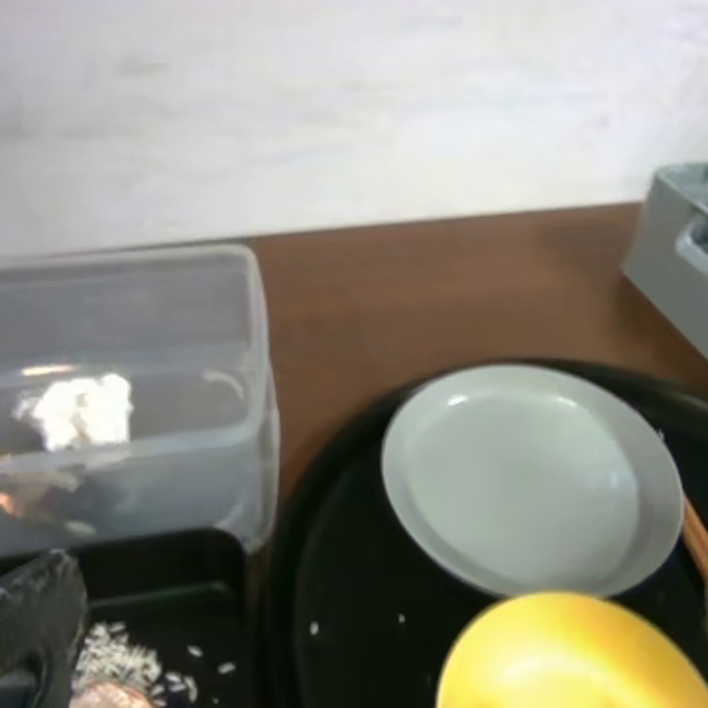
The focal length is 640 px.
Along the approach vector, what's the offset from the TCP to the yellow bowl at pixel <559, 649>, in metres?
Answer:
0.142 m ahead.
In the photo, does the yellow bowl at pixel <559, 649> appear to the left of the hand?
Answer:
No
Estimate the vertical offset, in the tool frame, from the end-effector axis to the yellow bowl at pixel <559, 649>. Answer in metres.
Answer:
You'd move 0.189 m down.
